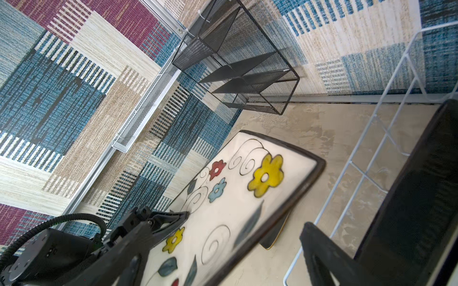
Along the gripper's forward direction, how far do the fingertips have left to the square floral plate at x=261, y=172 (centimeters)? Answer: Roughly 7.4 centimeters ahead of the tips.
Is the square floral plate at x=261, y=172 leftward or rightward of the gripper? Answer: Pretty sure it's right.
